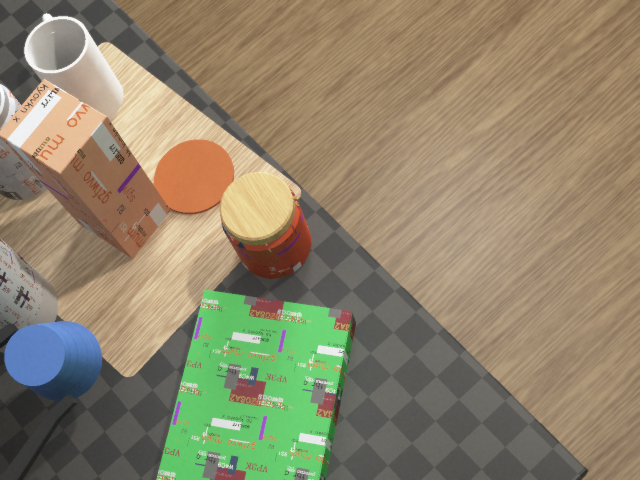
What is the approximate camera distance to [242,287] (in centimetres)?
100.0

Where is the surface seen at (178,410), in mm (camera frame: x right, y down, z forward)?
(-131, 157, 924)

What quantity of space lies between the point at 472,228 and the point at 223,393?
1.154 meters

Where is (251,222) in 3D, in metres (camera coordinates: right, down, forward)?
(-0.063, -0.016, 0.914)

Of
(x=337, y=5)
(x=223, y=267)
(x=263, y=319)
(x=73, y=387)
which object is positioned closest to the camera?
(x=73, y=387)

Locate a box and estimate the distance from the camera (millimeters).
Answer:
(86, 167), 876 millimeters

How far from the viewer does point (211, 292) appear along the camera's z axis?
96.5cm

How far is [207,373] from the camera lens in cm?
93.4

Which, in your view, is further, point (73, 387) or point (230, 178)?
point (230, 178)

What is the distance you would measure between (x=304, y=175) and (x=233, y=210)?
3.871ft

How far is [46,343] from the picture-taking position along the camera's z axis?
0.832 metres

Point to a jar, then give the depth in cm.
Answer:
(265, 225), 91.1 cm

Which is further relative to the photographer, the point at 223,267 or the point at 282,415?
the point at 223,267

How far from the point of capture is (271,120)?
7.080ft

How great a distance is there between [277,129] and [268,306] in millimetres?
1234

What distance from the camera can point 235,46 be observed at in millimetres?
2245

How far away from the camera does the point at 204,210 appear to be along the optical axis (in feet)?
3.399

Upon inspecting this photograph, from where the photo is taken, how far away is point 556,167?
6.631ft

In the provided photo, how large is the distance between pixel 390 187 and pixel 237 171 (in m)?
1.032
